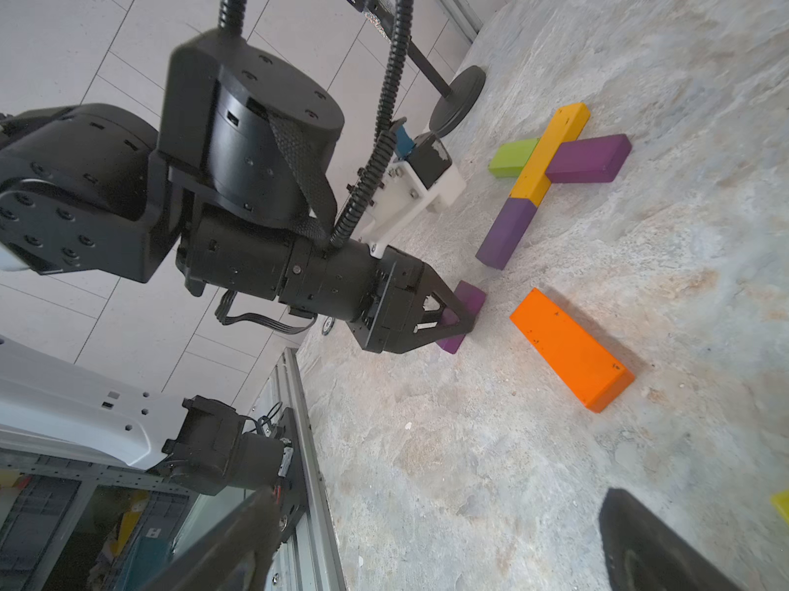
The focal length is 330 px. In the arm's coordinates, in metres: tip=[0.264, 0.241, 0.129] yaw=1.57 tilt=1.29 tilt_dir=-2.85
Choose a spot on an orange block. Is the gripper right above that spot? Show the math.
Orange block: pixel (589, 370)
Where the gripper would land: (617, 549)
Error right in the picture ~ 0.017 m, ignoring height (the point only appears left of the landing spot because of the viewpoint)
Error up in the picture ~ 0.077 m
Picture right, in the arm's axes = (cos(yaw), sin(yaw)) = (cos(1.57), sin(1.57)) = (0.001, 1.000)
Picture up, in the arm's axes = (-sin(yaw), cos(yaw)) = (-1.000, 0.001)
Move = error right * picture right + error up * picture up = 0.017 * (0.001, 1.000) + 0.077 * (-1.000, 0.001) = (-0.077, 0.017) m
New position = tip + move = (0.264, 0.241) + (-0.077, 0.017) = (0.187, 0.258) m
Distance to move = sqrt((-0.077)**2 + 0.017**2) = 0.079 m
Lined up (within 0.02 m)? 0.079 >= 0.02, so no
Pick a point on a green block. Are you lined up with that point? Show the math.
Green block: pixel (514, 152)
Where the gripper would land: (617, 549)
Error right in the picture ~ 0.012 m, ignoring height (the point only appears left of the landing spot because of the viewpoint)
Error up in the picture ~ 0.320 m
Picture right, in the arm's axes = (cos(yaw), sin(yaw)) = (cos(1.57), sin(1.57)) = (0.001, 1.000)
Picture up, in the arm's axes = (-sin(yaw), cos(yaw)) = (-1.000, 0.001)
Move = error right * picture right + error up * picture up = 0.012 * (0.001, 1.000) + 0.320 * (-1.000, 0.001) = (-0.320, 0.012) m
New position = tip + move = (0.264, 0.241) + (-0.320, 0.012) = (-0.056, 0.253) m
Distance to move = sqrt((-0.320)**2 + 0.012**2) = 0.320 m
Lined up (within 0.02 m)? 0.320 >= 0.02, so no
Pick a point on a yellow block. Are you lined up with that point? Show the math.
Yellow block: pixel (569, 119)
Where the gripper would land: (617, 549)
Error right in the picture ~ 0.069 m, ignoring height (the point only appears left of the landing spot because of the viewpoint)
Error up in the picture ~ 0.293 m
Picture right, in the arm's axes = (cos(yaw), sin(yaw)) = (cos(1.57), sin(1.57)) = (0.001, 1.000)
Picture up, in the arm's axes = (-sin(yaw), cos(yaw)) = (-1.000, 0.001)
Move = error right * picture right + error up * picture up = 0.069 * (0.001, 1.000) + 0.293 * (-1.000, 0.001) = (-0.293, 0.069) m
New position = tip + move = (0.264, 0.241) + (-0.293, 0.069) = (-0.029, 0.310) m
Distance to move = sqrt((-0.293)**2 + 0.069**2) = 0.301 m
Lined up (within 0.02 m)? 0.301 >= 0.02, so no
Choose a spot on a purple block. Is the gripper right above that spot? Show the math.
Purple block: pixel (589, 161)
Where the gripper would land: (617, 549)
Error right in the picture ~ 0.066 m, ignoring height (the point only appears left of the landing spot because of the viewpoint)
Error up in the picture ~ 0.228 m
Picture right, in the arm's axes = (cos(yaw), sin(yaw)) = (cos(1.57), sin(1.57)) = (0.001, 1.000)
Picture up, in the arm's axes = (-sin(yaw), cos(yaw)) = (-1.000, 0.001)
Move = error right * picture right + error up * picture up = 0.066 * (0.001, 1.000) + 0.228 * (-1.000, 0.001) = (-0.228, 0.066) m
New position = tip + move = (0.264, 0.241) + (-0.228, 0.066) = (0.036, 0.307) m
Distance to move = sqrt((-0.228)**2 + 0.066**2) = 0.237 m
Lined up (within 0.02 m)? 0.237 >= 0.02, so no
